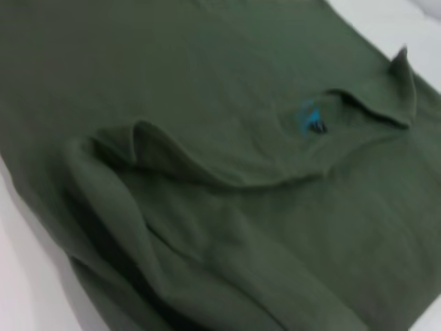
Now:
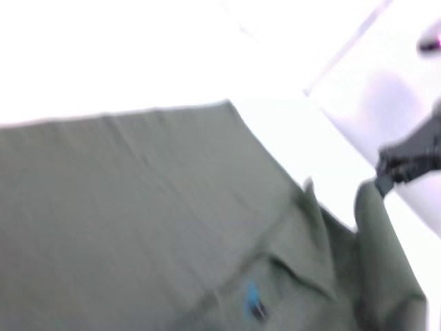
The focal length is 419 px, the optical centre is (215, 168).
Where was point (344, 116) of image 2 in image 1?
out of view
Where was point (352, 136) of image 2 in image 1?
out of view
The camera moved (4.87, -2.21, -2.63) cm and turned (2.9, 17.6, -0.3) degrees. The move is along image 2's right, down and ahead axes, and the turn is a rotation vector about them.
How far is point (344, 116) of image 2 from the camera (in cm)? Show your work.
In image 1: out of view, so can't triangulate
Depth by eye ≈ 91.8 cm
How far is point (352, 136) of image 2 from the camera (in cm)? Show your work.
In image 1: out of view, so can't triangulate
Depth by eye ≈ 92.1 cm
